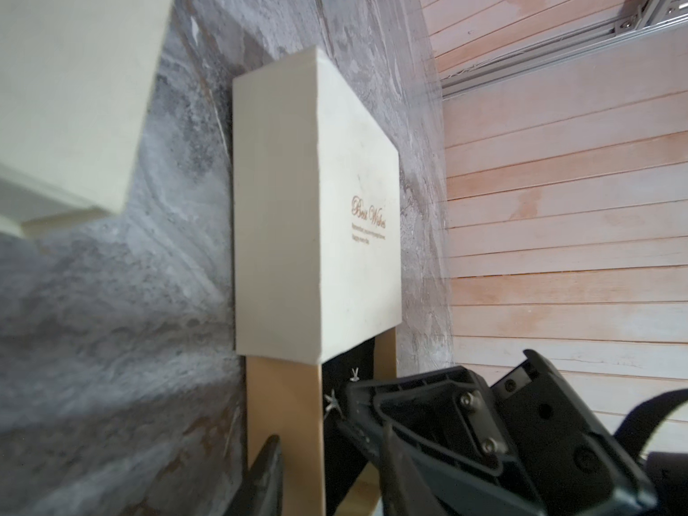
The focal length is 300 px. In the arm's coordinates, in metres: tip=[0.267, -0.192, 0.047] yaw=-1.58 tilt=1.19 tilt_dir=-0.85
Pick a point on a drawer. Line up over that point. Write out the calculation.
Drawer: at (284, 418)
Going straight down, the gripper lands at: (256, 430)
Offset right in the image ≈ -0.007 m (as if seen from straight overhead; perspective puts the point's pixel right of the landing spot)
Offset up in the image ≈ 0.007 m
Image right, in the arm's axes = (cos(yaw), sin(yaw)) = (cos(-1.58), sin(-1.58)) = (-0.009, -1.000)
Image up, in the arm's axes = (-sin(yaw), cos(yaw)) = (1.000, -0.009)
Move = offset right × image right + offset up × image up = -0.007 × (-0.009, -1.000) + 0.007 × (1.000, -0.009) = (0.007, 0.007) m
New position = tip + move = (0.267, -0.192) + (0.007, 0.007) = (0.274, -0.185) m
Length of the move = √(0.007² + 0.007²) = 0.010 m
Already lined up (within 0.02 m)? 0.010 < 0.02, so yes
